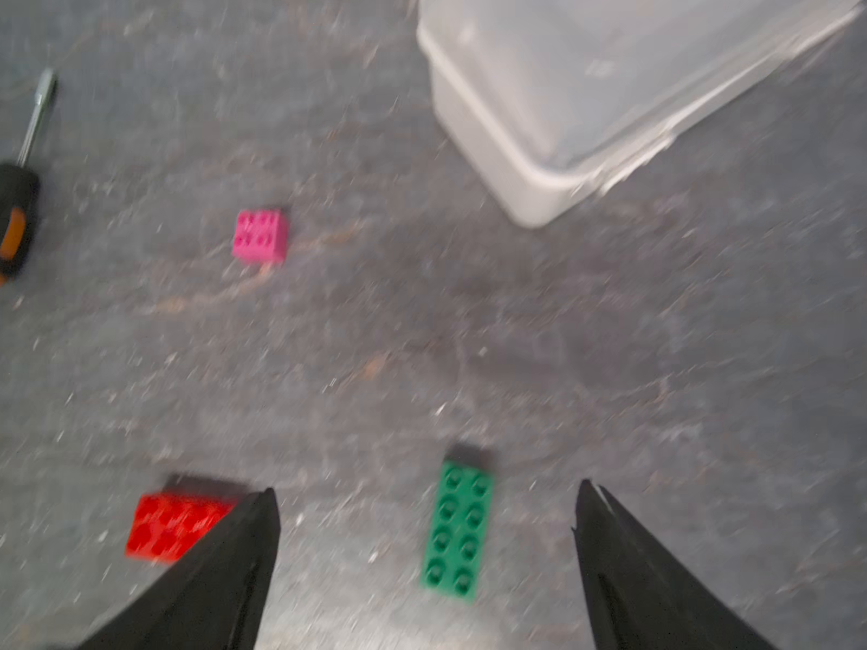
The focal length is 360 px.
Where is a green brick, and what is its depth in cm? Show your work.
Position in the image: (462, 497)
Endpoints: (431, 525), (485, 535)
Span in the image = √((485 − 431)² + (535 − 525)²) = 55 px
Real span ≈ 3.2 cm
Distance from the camera = focal length × real span / span in the image = 360 × 3.2 / 55 = 20.9 cm
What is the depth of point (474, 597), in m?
0.220
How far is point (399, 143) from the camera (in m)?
0.305
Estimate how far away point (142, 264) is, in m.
0.289
